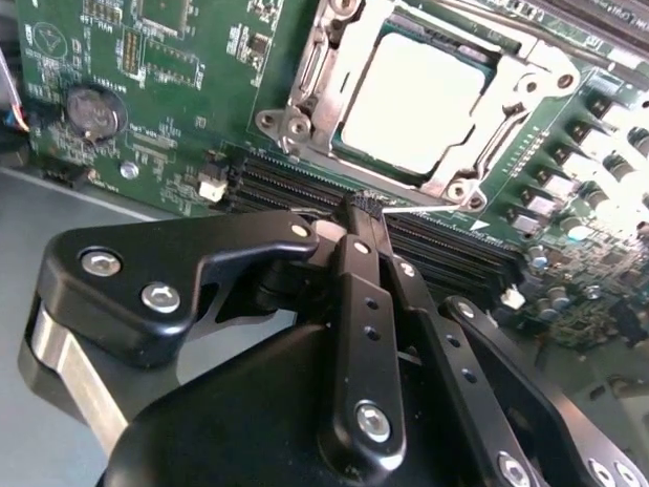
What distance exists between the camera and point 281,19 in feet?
0.463

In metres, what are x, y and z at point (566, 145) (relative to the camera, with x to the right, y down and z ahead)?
(0.094, -0.038, 0.159)

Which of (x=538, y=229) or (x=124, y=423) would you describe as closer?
(x=124, y=423)

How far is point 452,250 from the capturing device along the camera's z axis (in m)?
0.195

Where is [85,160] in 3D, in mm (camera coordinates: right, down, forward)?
(-107, -37, 185)

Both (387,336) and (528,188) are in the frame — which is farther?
(528,188)

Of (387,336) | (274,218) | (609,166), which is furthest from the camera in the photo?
(609,166)

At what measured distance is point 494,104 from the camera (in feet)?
0.479

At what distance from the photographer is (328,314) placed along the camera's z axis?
96 millimetres

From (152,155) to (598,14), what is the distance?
6.78 inches

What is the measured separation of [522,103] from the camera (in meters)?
0.146

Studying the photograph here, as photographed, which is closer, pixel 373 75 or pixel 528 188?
pixel 373 75

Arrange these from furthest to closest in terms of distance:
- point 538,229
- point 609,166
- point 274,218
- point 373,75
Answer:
point 538,229, point 609,166, point 373,75, point 274,218

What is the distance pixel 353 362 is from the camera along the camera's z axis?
73mm

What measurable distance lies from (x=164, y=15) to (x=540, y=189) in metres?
0.158

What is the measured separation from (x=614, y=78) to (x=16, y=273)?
22.6cm

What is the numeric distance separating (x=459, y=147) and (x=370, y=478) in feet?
0.420

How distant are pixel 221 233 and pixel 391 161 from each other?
0.287 feet

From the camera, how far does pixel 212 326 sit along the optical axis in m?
0.099

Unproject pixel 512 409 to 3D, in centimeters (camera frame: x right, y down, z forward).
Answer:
(4.4, 3.9, 9.7)

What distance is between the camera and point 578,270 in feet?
0.650

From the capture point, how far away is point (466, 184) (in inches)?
6.59

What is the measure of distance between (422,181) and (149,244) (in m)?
0.118
